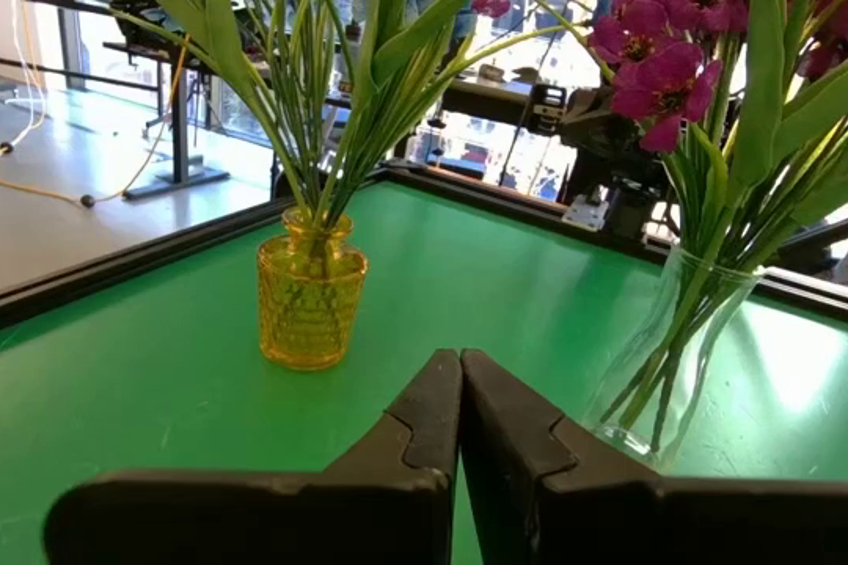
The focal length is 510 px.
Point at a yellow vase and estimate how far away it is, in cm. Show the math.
Location: (311, 267)
Edges: (259, 289), (360, 289)
Size in the image = 360 - 259 = 101 px
Actual size: about 6.4 cm
Depth = focal length * actual size / size in the image = 510 * 6.4 / 101 = 32.3 cm
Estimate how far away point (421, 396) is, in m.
0.081
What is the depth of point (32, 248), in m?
2.034
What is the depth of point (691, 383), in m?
0.290
